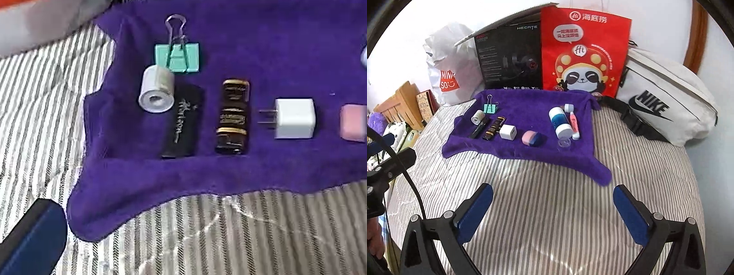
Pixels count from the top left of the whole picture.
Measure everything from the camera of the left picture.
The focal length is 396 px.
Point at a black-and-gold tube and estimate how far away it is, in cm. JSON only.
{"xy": [233, 117], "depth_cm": 32.6}
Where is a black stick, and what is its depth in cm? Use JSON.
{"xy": [181, 128], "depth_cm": 31.6}
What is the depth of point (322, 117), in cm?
33.8
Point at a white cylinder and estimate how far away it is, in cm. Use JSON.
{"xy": [157, 87], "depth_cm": 32.5}
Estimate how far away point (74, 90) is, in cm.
36.9
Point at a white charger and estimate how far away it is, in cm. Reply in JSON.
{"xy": [294, 117], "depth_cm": 30.7}
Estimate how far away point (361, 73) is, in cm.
37.6
